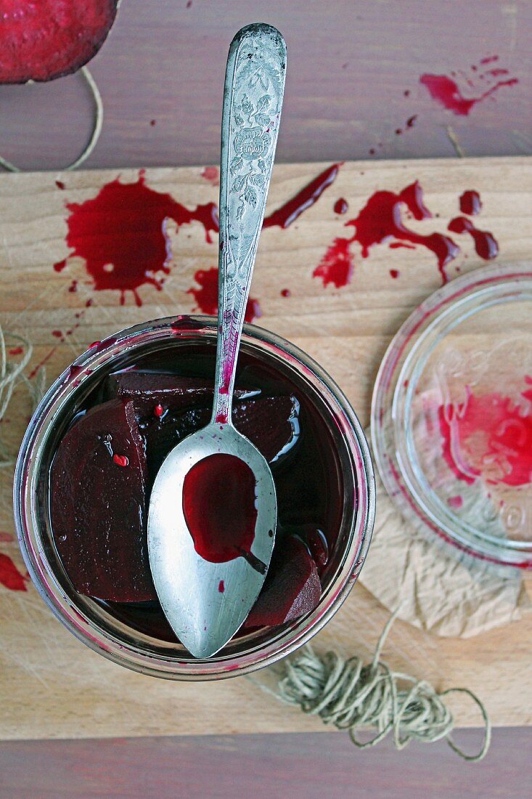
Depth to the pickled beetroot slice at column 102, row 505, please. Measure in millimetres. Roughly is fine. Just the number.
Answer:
321
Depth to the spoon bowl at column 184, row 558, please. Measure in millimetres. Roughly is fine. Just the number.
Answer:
332
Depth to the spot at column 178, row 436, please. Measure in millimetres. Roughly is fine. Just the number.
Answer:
333
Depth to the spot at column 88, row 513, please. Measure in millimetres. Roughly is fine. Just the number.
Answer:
322
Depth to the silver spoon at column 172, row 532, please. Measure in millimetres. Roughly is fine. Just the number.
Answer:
331
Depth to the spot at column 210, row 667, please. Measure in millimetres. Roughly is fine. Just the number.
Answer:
326
